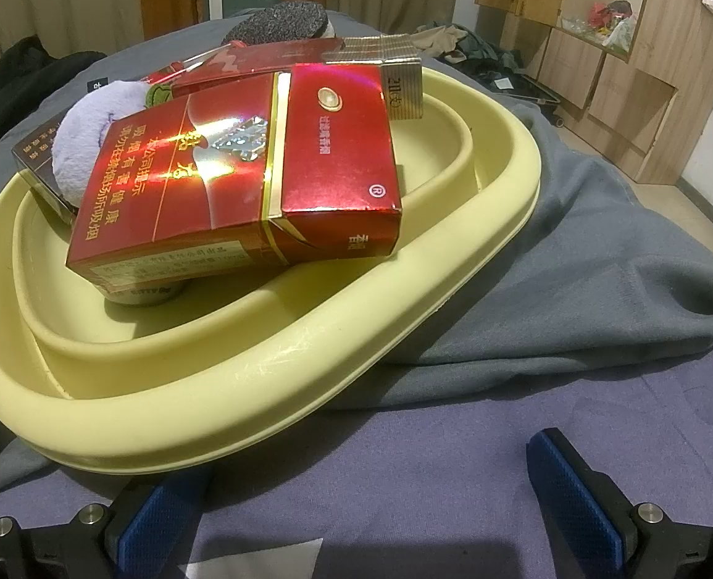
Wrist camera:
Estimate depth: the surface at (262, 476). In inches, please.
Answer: 3.9 inches.
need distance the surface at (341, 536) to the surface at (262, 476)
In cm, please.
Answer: 2.9 centimetres.
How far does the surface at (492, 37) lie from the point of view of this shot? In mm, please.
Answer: 1616 millimetres.
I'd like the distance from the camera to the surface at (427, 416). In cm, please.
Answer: 11.6 centimetres.
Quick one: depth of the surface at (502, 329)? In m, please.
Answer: 0.124 metres.
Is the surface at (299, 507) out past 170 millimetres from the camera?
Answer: No.
